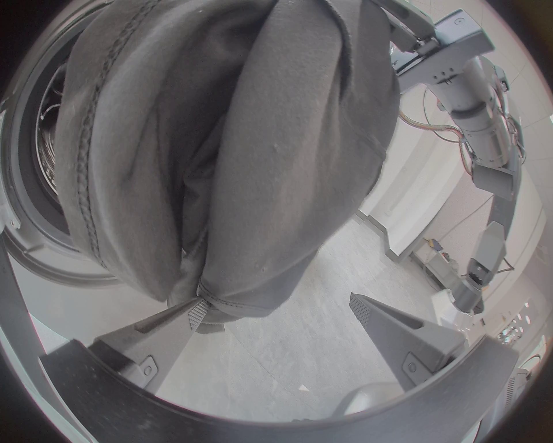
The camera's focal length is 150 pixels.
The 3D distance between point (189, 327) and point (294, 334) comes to 54 centimeters.
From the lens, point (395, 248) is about 141 centimeters away.
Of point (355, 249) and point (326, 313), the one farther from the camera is point (355, 249).
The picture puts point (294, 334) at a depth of 47 centimeters.
